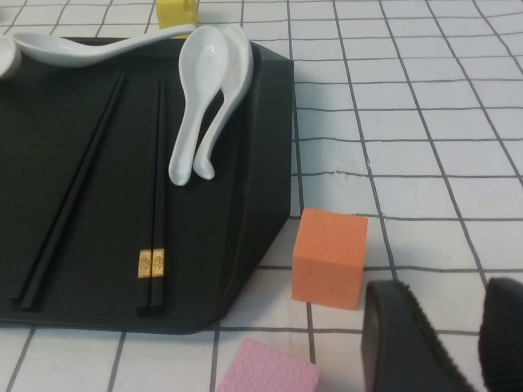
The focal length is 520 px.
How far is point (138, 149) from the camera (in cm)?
37.5
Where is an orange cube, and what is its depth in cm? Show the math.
Location: (329, 256)
Opposite edges: (321, 305), (336, 212)
Size in pixels = sqrt((336 - 321)^2 + (305 - 212)^2) = 94 px
Actual size ≈ 4.9 cm
Depth = focal length * actual size / size in pixels = 520 * 4.9 / 94 = 27.1 cm
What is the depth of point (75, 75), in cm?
45.1
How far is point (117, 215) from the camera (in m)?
0.329
